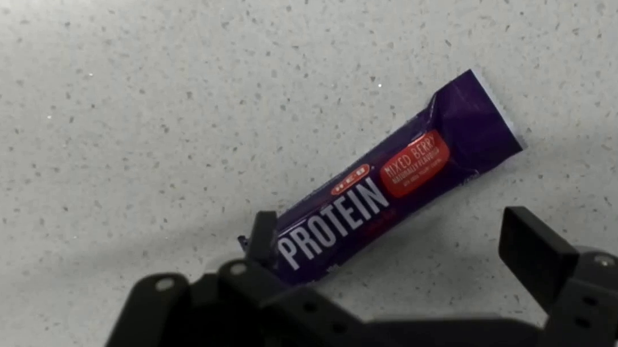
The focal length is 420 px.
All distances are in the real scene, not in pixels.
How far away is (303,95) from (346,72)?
0.076 feet

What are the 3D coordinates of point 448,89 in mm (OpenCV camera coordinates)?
(65, -39, 193)

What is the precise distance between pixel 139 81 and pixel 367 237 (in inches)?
5.16

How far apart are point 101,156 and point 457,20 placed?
18.4 cm

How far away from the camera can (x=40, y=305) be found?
220 mm

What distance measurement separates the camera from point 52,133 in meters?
0.201

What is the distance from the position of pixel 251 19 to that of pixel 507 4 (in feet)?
0.396

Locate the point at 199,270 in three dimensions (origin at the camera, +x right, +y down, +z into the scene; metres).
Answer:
(-0.058, 0.051, 0.219)

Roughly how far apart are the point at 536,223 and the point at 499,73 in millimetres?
95

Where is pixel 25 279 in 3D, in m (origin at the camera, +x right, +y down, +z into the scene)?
(-0.147, 0.055, 0.216)

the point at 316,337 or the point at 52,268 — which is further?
the point at 52,268

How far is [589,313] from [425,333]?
3.3 cm

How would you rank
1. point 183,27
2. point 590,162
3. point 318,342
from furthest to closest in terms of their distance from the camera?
point 590,162
point 183,27
point 318,342

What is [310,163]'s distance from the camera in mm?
209

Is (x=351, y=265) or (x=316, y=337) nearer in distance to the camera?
(x=316, y=337)

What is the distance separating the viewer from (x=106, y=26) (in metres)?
0.192

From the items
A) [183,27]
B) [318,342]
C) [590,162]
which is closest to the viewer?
[318,342]

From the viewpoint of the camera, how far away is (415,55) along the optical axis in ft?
0.655

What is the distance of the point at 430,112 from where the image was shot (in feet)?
0.638

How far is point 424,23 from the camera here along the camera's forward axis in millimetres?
197

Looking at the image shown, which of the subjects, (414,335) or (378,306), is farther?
(378,306)

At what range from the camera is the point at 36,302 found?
22.0 cm

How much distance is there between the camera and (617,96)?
0.208 metres
